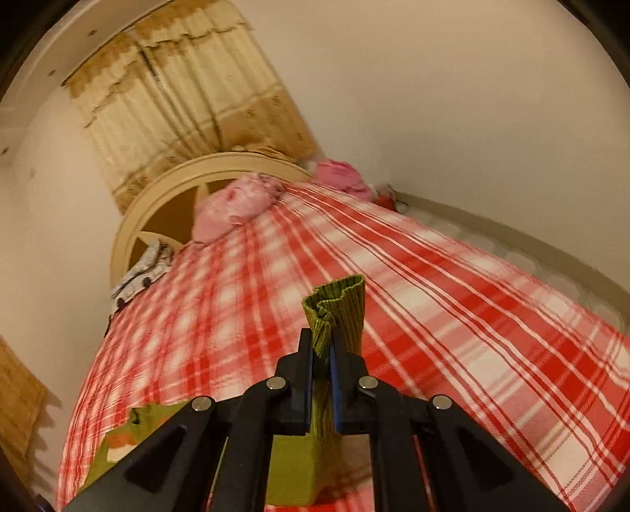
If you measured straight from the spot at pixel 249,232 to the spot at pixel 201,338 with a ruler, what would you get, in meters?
around 0.63 m
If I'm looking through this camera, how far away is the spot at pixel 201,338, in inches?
around 21 in
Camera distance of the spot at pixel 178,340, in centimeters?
around 58 cm
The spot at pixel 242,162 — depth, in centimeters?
around 145 cm
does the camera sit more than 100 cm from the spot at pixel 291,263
no
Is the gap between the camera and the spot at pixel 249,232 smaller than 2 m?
yes
